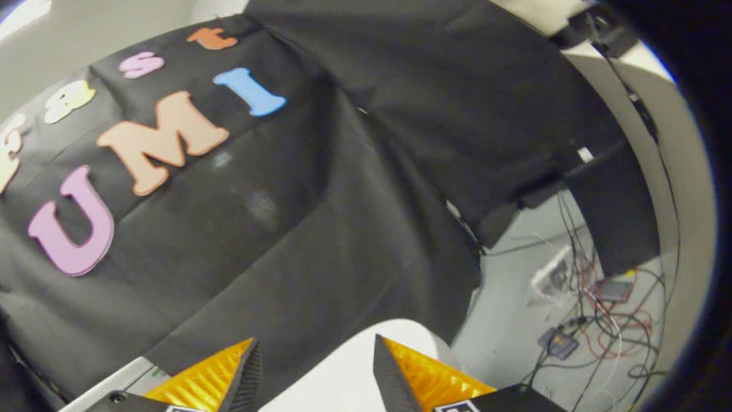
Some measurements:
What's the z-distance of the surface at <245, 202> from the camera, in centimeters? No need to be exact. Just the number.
75
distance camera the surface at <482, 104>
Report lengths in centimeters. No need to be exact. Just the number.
88
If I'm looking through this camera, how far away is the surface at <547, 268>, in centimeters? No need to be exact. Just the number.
71
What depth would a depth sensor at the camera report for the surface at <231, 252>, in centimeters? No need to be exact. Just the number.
68
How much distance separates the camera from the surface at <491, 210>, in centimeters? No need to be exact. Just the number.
113
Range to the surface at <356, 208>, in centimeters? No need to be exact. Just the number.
95
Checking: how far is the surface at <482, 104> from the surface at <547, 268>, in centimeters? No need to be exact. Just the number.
66
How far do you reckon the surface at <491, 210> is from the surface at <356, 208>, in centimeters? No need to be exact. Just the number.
62
